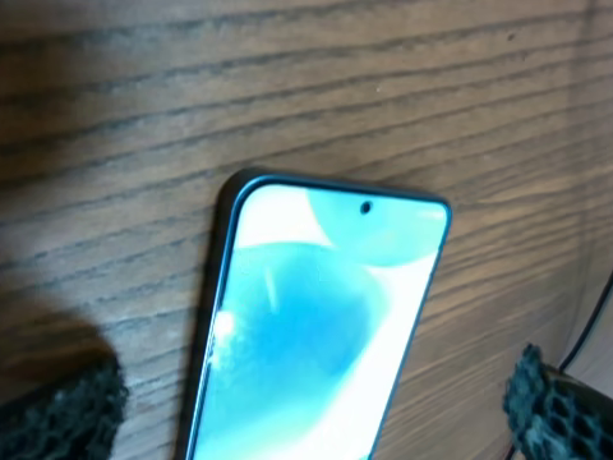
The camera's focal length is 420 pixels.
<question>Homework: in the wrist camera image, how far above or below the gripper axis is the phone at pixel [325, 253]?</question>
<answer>up 0.7 inches</answer>
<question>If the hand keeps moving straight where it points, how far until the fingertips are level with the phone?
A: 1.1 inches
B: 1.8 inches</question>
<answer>A</answer>
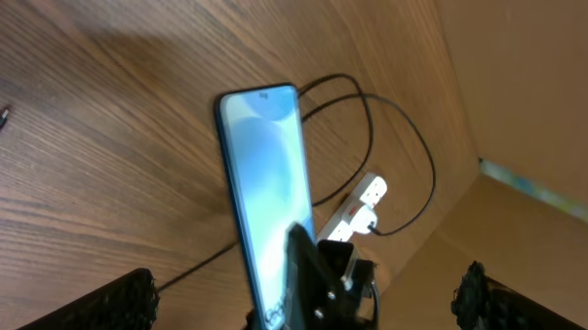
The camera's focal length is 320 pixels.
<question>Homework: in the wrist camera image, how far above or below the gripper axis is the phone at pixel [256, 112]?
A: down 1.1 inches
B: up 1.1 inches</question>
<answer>B</answer>
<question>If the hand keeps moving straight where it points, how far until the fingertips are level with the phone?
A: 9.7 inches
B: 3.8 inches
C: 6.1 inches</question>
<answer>B</answer>
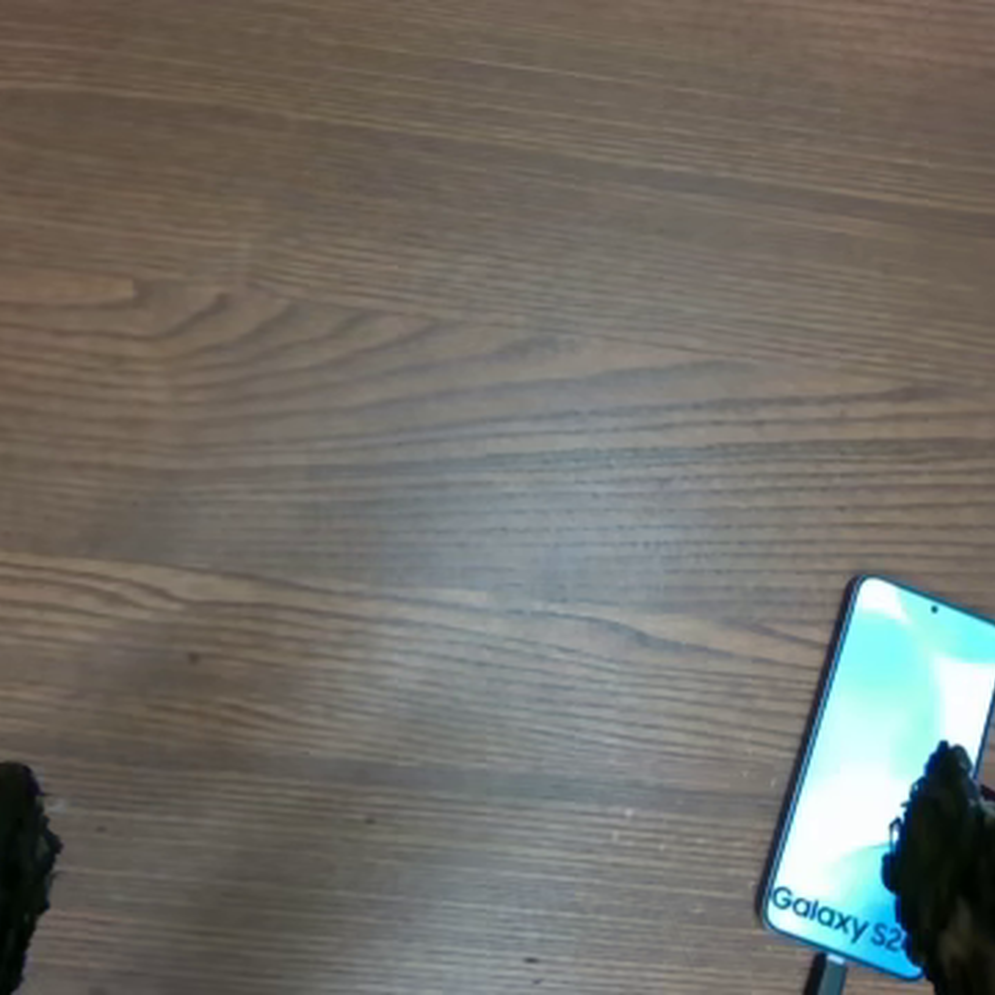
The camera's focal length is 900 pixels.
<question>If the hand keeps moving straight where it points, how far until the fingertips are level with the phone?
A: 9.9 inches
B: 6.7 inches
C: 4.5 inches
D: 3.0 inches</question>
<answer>A</answer>
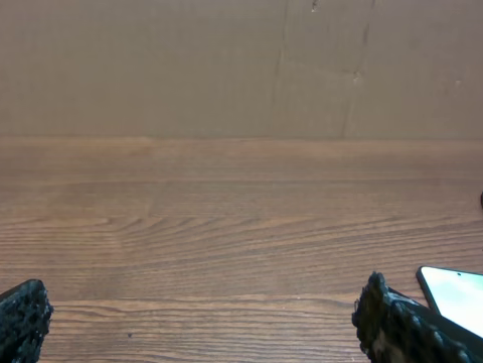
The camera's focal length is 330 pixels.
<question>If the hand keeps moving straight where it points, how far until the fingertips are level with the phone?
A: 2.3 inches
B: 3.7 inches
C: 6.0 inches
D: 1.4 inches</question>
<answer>C</answer>
